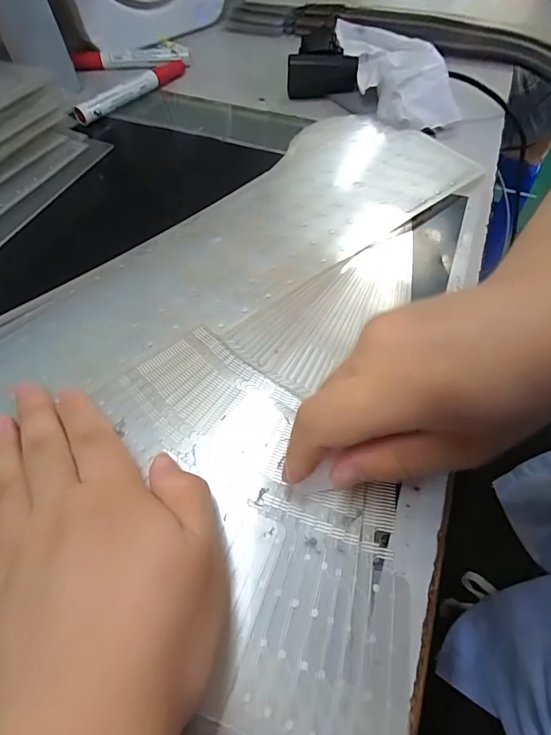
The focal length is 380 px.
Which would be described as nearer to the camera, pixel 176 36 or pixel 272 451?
pixel 272 451

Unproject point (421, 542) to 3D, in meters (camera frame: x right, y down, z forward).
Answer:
(0.068, 0.082, 0.178)

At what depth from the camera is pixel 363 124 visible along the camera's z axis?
359 mm

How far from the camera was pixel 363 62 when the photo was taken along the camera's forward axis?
0.40 m

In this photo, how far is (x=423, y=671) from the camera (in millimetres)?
155

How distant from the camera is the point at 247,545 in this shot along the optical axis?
17.3cm

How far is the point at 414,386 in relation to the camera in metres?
0.13

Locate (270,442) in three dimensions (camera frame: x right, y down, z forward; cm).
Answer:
(-0.2, 3.9, 19.8)

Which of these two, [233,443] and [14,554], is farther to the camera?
[233,443]

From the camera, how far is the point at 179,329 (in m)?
0.23

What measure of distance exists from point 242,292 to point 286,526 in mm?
144

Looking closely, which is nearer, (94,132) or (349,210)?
(349,210)

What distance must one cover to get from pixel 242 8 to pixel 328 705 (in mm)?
669

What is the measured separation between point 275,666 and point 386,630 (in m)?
0.05

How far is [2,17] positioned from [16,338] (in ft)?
1.10

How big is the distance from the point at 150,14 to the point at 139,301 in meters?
0.42

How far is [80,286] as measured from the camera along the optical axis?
10.27 inches

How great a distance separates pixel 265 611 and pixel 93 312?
197 mm

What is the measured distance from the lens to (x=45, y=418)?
19.2cm

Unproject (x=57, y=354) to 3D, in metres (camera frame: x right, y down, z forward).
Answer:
(-0.130, -0.008, 0.227)

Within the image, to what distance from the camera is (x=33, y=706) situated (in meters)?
0.10

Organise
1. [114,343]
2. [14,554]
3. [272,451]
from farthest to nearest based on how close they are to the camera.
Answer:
1. [114,343]
2. [272,451]
3. [14,554]

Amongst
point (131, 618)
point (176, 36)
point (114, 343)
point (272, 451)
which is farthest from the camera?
point (176, 36)
